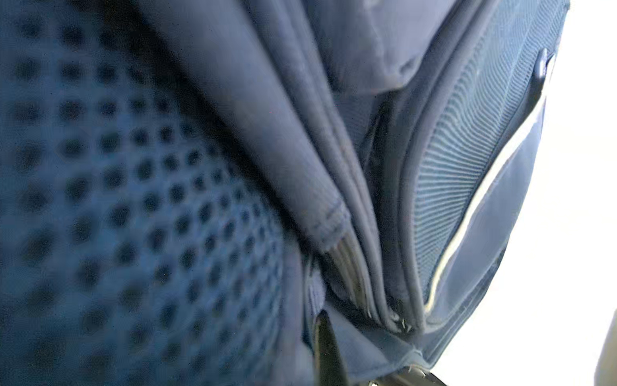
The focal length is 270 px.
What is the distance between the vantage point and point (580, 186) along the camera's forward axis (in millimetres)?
535

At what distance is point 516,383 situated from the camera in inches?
23.09

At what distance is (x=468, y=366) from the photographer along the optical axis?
2.112ft

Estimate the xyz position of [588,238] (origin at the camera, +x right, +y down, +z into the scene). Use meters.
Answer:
(0.539, 0.081, 0.526)

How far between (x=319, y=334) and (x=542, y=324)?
70.8cm

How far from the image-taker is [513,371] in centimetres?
59.1

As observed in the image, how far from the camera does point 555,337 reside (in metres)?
0.551

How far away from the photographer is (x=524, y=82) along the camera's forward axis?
14.6 centimetres

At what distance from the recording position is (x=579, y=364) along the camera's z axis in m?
0.529

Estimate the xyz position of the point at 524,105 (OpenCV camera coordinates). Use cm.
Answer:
(12.3, -4.7, 15.2)

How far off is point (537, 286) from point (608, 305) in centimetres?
9.9

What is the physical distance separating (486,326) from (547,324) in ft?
0.357

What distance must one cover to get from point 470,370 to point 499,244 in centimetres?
62.6

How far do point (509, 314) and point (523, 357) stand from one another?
79 millimetres

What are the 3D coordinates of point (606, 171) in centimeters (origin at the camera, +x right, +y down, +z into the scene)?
(56.6, -3.9, 51.3)

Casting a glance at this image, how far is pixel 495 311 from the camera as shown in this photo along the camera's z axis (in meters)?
0.617

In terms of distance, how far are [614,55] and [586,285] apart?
0.418m

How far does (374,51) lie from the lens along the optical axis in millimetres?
55
